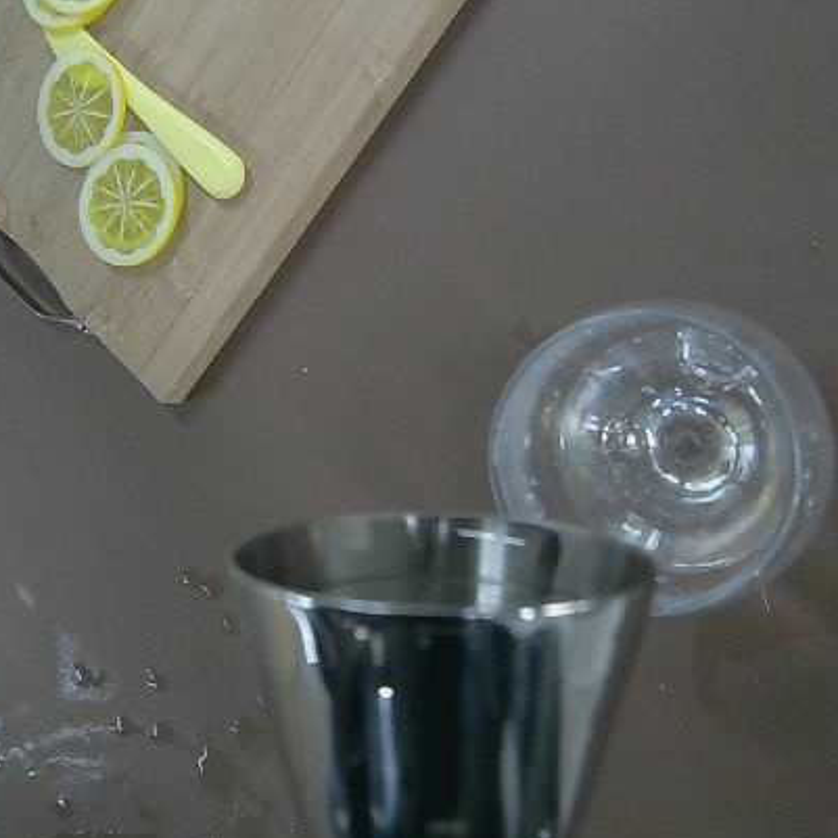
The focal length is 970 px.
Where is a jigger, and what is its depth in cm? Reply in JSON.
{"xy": [446, 657], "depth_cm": 17.5}
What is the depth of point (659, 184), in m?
0.390
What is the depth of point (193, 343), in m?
0.462
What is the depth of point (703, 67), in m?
0.384
